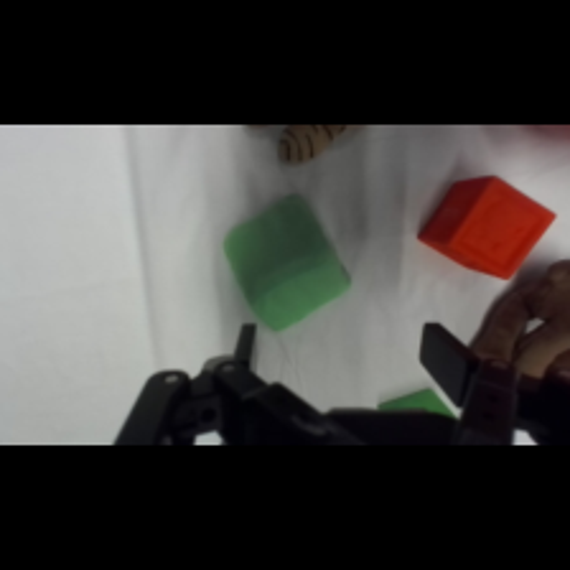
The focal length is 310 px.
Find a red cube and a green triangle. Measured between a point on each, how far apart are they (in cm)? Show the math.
Red cube: at (487, 225), depth ≈ 22.2 cm
Green triangle: at (286, 260), depth ≈ 21.6 cm
Gap across the image ≈ 14.8 cm
Depth gap = 22.2 - 21.6 = 0.6 cm
Distance = √(gap across the image² + depth gap²) = √(14.8² + 0.6²) = 14.8 cm
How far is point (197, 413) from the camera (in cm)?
10.8
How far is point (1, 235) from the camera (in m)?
0.270
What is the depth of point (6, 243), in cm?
27.1
